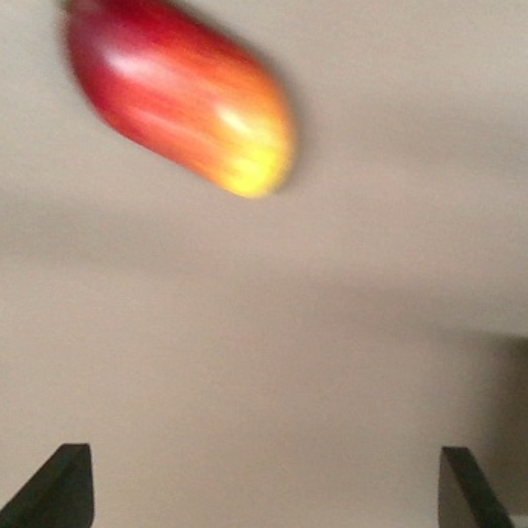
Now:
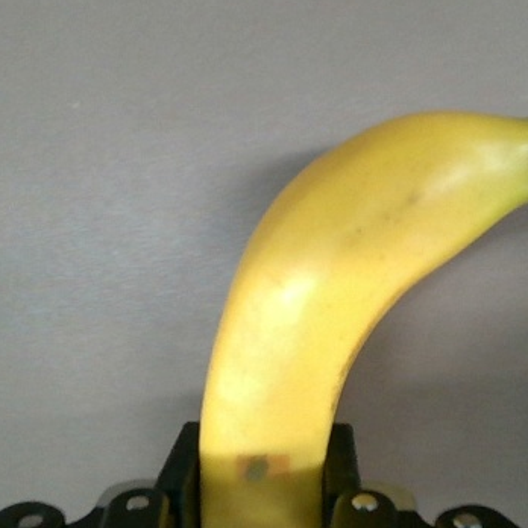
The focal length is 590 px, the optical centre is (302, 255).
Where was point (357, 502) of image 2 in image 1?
on the gripper
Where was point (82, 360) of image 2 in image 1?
out of view
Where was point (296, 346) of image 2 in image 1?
out of view
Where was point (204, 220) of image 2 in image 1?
out of view
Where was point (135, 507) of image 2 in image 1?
on the gripper
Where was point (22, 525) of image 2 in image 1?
on the gripper
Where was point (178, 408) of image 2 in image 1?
out of view
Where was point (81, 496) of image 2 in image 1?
out of view
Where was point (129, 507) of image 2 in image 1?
on the gripper
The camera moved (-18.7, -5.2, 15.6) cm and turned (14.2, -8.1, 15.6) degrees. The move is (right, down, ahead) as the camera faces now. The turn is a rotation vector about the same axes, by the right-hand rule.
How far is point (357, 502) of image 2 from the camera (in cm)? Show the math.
In image 1: it moves with the camera, so can't triangulate
Depth by eye ≈ 11.8 cm
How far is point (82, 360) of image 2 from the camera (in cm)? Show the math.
In image 1: out of view, so can't triangulate
Depth by eye ≈ 19.1 cm
